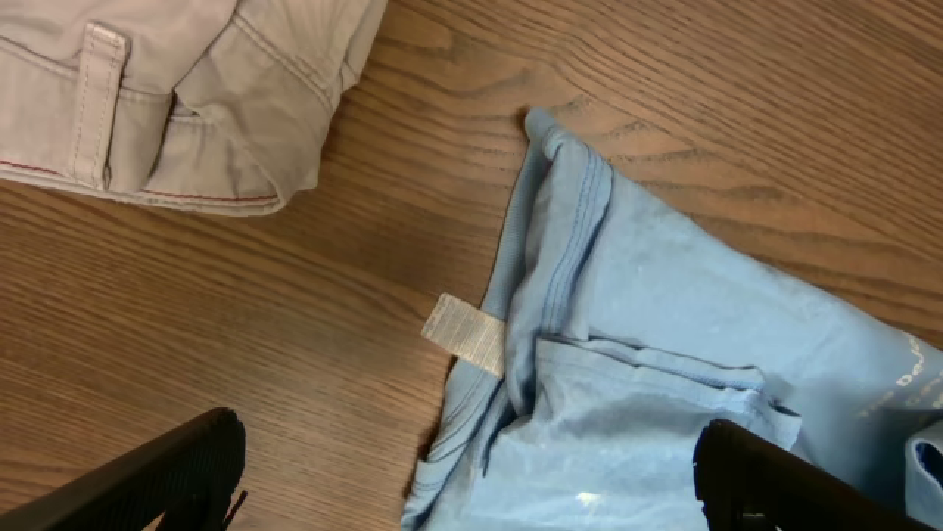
Query: Please report the distance between the lens and the blue cloth seen at <669, 337>. (Unit: inches) Leave out the unit.
Result: 9.8
Query: Is the beige garment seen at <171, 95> higher or lower than the gripper's aim point in the wrist camera, and by what distance, in inches?
Result: 2.1 up
Query: State the lateral offset of the blue cloth seen at <669, 337> with respect to the gripper tips. (Unit: inches)
Result: 4.0 right
Query: Sideways move to line up with the beige garment, please. (Unit: inches)
Result: 4.2 left
